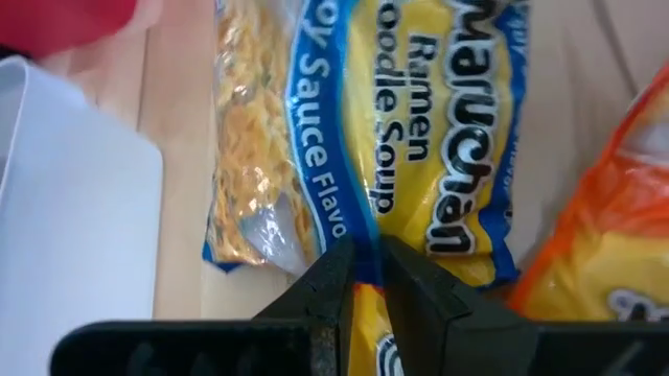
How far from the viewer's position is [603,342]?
35 mm

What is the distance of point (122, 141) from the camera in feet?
0.554

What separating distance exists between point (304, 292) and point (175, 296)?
0.114 metres

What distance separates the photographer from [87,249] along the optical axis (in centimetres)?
14.6

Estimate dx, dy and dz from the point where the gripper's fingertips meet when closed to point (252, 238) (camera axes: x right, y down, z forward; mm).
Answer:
(-38, -3, 1)

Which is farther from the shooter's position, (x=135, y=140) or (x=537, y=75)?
(x=135, y=140)

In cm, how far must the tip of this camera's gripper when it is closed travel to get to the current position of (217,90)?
7.8

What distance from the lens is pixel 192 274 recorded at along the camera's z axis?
0.154 metres

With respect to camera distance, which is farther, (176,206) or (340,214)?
(176,206)

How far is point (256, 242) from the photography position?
11.0cm

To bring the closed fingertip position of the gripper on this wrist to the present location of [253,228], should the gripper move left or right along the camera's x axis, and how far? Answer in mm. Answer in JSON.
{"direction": "left", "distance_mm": 37}

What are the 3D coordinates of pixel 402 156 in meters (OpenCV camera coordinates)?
(0.018, -0.010, 0.096)

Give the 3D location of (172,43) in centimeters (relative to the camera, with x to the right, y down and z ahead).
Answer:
(-10.0, -9.0, 20.4)

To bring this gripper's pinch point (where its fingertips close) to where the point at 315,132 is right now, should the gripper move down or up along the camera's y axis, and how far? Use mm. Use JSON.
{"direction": "up", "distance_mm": 37}

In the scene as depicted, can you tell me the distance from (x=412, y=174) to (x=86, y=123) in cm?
15.1

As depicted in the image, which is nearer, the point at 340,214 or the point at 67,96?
the point at 340,214

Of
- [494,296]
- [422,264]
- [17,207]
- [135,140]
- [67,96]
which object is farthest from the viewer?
[135,140]

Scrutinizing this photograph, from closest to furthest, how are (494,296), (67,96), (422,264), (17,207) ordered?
(422,264)
(494,296)
(17,207)
(67,96)

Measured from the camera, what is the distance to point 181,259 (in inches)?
6.26

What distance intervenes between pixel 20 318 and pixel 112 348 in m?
0.122

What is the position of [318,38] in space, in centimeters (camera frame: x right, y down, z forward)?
(-0.5, -4.4, 9.7)

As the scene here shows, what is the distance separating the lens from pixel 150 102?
0.198m

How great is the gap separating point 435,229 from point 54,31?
283 millimetres

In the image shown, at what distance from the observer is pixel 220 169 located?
120 millimetres

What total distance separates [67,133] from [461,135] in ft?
0.528

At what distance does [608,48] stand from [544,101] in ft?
0.088

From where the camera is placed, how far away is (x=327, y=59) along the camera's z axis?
97 mm
